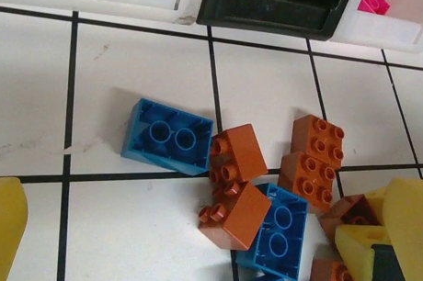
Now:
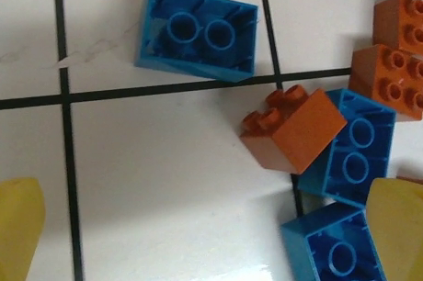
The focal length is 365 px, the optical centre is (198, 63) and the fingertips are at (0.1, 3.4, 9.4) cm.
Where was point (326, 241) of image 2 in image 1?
out of view
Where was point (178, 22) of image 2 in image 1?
[157, 127]
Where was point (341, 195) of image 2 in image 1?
[267, 266]
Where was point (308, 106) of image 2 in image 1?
[245, 194]
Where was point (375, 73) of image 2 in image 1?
[295, 173]
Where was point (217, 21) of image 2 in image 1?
[184, 129]
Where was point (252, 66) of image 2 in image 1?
[206, 164]
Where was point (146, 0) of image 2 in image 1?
[136, 110]
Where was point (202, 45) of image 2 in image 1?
[172, 145]
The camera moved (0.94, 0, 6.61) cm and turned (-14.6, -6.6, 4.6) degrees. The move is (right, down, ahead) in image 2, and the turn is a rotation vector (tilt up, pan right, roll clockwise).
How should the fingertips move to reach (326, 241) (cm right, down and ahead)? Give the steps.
Match in image 1: out of view, so can't triangulate
Depth by eye ≈ 15.4 cm
Right of the camera = (x - centre x) * depth / focal length = (326 - 198) * 15.4 / 365 = 5.4 cm
Down from the camera = (y - centre y) * depth / focal length = (241 - 63) * 15.4 / 365 = 7.5 cm
Offset = (right, down, depth) - fingertips = (5.4, 7.5, 15.4) - (0.1, 3.4, 9.4) = (5.3, 4.1, 6.0) cm
Is that point where the fingertips would close? no
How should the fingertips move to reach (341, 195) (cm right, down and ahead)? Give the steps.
Match in image 1: (267, 266)
Lens distortion: small
Without the rotation = (267, 266) rotated by (14.6, 6.6, -4.6) degrees = (314, 154)
Shift in y = 154 - 195 = -41 px
Pixels from centre = 154 - 63 = 91 px
Depth = (focal length * move down - pixels from centre * move ahead) / shift = (365 * 0 - 91 * 6.61) / (-41) = (0 - 601.51) / (-41) = -601.51 / (-41) = 14.7 cm
Right of the camera = (x - centre x) * depth / focal length = (341 - 198) * 14.7 / 365 = 5.8 cm
Down from the camera = (y - centre y) * depth / focal length = (195 - 63) * 14.7 / 365 = 5.3 cm
Offset = (right, down, depth) - fingertips = (5.8, 5.3, 14.7) - (0.1, 3.4, 9.4) = (5.7, 1.9, 5.3) cm
Is that point where the fingertips would close? no
